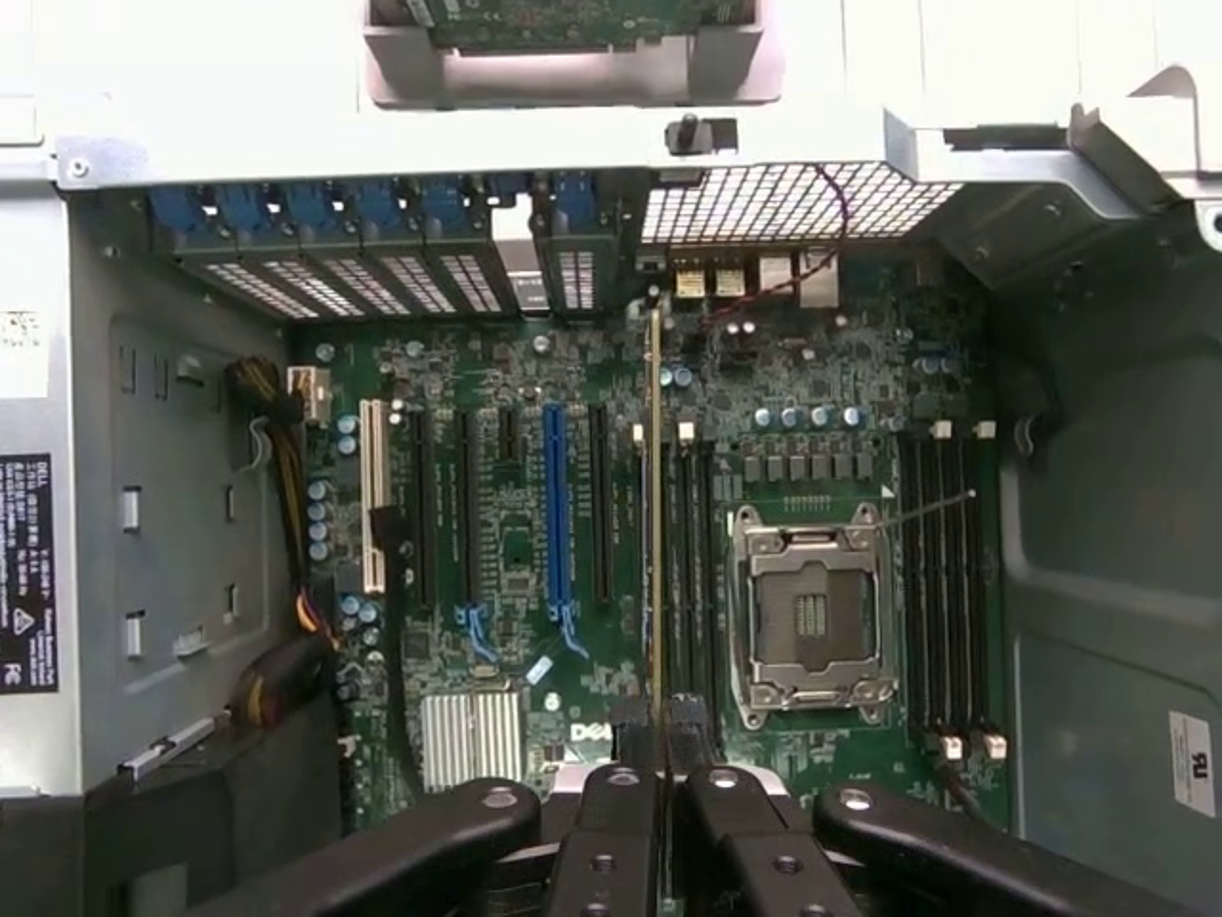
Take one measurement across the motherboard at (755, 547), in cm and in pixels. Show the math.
True size ≈ 31.7 cm
Endpoints: (313, 565), (995, 538)
Apparent size = √((995 − 313)² + (565 − 538)²) = 683 px
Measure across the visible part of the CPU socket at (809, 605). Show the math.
True size ≈ 8.3 cm
Endpoints: (805, 526), (815, 708)
Apparent size = √((815 − 805)² + (708 − 526)²) = 182 px
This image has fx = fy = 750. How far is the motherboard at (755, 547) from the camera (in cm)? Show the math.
Depth = focal length × true size ÷ apparent size = 750 × 31.7 ÷ 683 = 34.8 cm
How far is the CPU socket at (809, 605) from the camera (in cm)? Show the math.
Depth = focal length × true size ÷ apparent size = 750 × 8.3 ÷ 182 = 34.2 cm
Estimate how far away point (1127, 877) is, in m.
0.277
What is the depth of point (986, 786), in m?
0.348
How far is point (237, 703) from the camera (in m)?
0.276
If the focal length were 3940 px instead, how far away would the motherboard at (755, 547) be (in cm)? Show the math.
Depth = focal length × true size ÷ apparent size = 3940 × 31.7 ÷ 683 = 182.9 cm
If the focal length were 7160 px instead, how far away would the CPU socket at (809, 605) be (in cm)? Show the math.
Depth = focal length × true size ÷ apparent size = 7160 × 8.3 ÷ 182 = 326.5 cm
